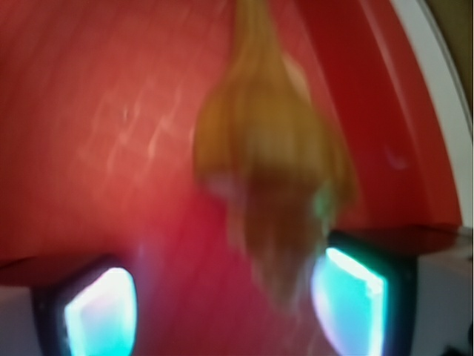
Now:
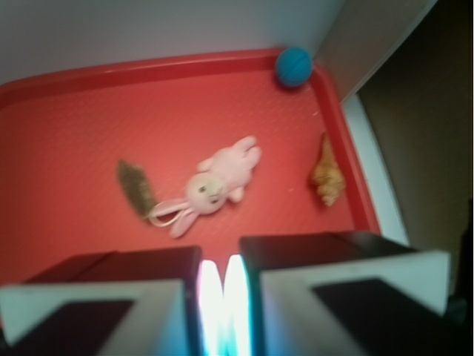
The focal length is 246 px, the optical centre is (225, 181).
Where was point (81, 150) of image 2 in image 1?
out of view
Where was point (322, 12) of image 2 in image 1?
out of view
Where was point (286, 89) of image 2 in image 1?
out of view
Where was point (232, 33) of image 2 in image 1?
out of view
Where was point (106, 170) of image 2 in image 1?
out of view
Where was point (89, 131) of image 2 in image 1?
out of view
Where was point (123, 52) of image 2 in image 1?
out of view
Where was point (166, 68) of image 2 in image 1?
out of view
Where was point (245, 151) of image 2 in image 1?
out of view
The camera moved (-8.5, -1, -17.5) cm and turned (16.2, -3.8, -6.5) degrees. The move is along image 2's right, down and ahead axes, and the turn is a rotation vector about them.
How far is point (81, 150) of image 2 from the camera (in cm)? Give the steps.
Same point in image 1: out of view, so can't triangulate
Estimated depth ≈ 24.6 cm
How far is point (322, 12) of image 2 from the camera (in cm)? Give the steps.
Same point in image 1: out of view, so can't triangulate
Estimated depth ≈ 22.9 cm
